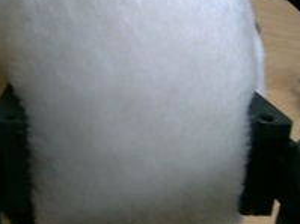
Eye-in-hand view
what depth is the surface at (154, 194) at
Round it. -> Roughly 8 cm.
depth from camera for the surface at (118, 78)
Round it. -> Roughly 7 cm.
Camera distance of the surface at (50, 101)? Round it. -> Roughly 7 cm.
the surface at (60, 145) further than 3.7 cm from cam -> Yep.
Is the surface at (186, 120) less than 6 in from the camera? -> Yep.
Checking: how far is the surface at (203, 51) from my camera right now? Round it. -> Roughly 8 cm.
